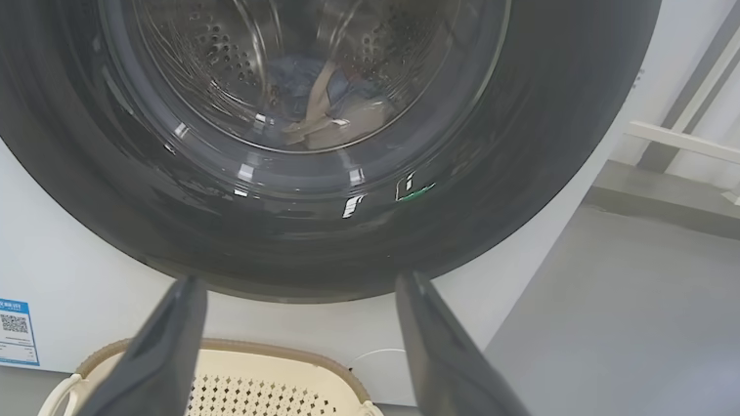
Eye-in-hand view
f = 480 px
The point at (581, 67) or the point at (502, 235), which one's closer? Tell me briefly.
The point at (581, 67).
The point at (509, 119) or the point at (661, 228), which one's closer? Tell me briefly.
The point at (509, 119).
The point at (292, 370) or the point at (682, 127), which one's closer? Tell me briefly.
The point at (292, 370).
Give me the range from the camera to the point at (106, 300). Tell me briefly.
Maybe 44.9 cm.
Calculate the distance from the point at (106, 300) to the point at (682, 127). Tell me briefly.
153.4 cm or so.
In the actual world, the point at (661, 228) is how far from the point at (502, 235)? Tell me briefly.
approx 115.6 cm
